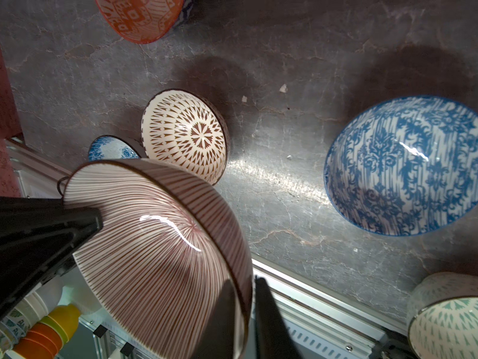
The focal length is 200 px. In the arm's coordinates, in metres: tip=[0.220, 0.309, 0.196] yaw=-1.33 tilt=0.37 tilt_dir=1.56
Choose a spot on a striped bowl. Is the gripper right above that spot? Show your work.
Striped bowl: pixel (162, 256)
Spot straight below the gripper: (294, 165)
Error right in the image ~ -0.070 m
Error up in the image ~ -0.023 m
Image right, in the arm's axes = (cos(yaw), sin(yaw)) = (cos(-1.33), sin(-1.33)) = (0.238, -0.971)
Image up, in the arm's axes = (-sin(yaw), cos(yaw)) = (0.971, 0.238)
Move = error right * image right + error up * image up = -0.070 * (0.238, -0.971) + (-0.023) * (0.971, 0.238) = (-0.039, 0.062) m
New position = tip + move = (0.220, 0.309) + (-0.039, 0.062) = (0.181, 0.371) m
Length of the move = sqrt((-0.039)**2 + 0.062**2) = 0.073 m
Lined up (within 0.02 m)? 0.073 >= 0.02, so no
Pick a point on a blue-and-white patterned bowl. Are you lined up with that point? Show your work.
Blue-and-white patterned bowl: pixel (410, 170)
Spot straight below the gripper: (294, 165)
Error right in the image ~ 0.116 m
Error up in the image ~ 0.013 m (measured in the arm's xy plane; from this camera angle, the point appears below the landing spot)
Image right, in the arm's axes = (cos(yaw), sin(yaw)) = (cos(-1.33), sin(-1.33)) = (0.238, -0.971)
Image up, in the arm's axes = (-sin(yaw), cos(yaw)) = (0.971, 0.238)
Move = error right * image right + error up * image up = 0.116 * (0.238, -0.971) + 0.013 * (0.971, 0.238) = (0.040, -0.110) m
New position = tip + move = (0.220, 0.309) + (0.040, -0.110) = (0.260, 0.199) m
Length of the move = sqrt(0.040**2 + (-0.110)**2) = 0.117 m
Lined up (within 0.02 m)? 0.117 >= 0.02, so no
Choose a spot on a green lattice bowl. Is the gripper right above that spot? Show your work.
Green lattice bowl: pixel (469, 320)
Spot straight below the gripper: (294, 165)
Error right in the image ~ 0.220 m
Error up in the image ~ -0.155 m
Image right, in the arm's axes = (cos(yaw), sin(yaw)) = (cos(-1.33), sin(-1.33)) = (0.238, -0.971)
Image up, in the arm's axes = (-sin(yaw), cos(yaw)) = (0.971, 0.238)
Move = error right * image right + error up * image up = 0.220 * (0.238, -0.971) + (-0.155) * (0.971, 0.238) = (-0.098, -0.251) m
New position = tip + move = (0.220, 0.309) + (-0.098, -0.251) = (0.122, 0.058) m
Length of the move = sqrt((-0.098)**2 + (-0.251)**2) = 0.269 m
Lined up (within 0.02 m)? 0.269 >= 0.02, so no
